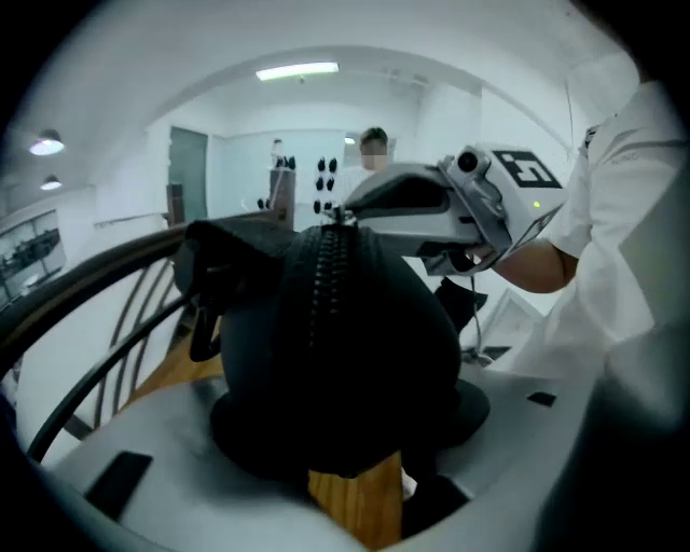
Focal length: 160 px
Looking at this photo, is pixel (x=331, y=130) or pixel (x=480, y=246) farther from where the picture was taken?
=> Pixel (x=331, y=130).
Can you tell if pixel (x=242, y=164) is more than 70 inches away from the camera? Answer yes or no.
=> Yes.
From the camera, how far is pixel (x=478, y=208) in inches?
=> Roughly 4.1 inches.
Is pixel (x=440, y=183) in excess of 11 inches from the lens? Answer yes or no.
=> No.
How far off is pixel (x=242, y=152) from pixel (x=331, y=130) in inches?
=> Roughly 70.4 inches.
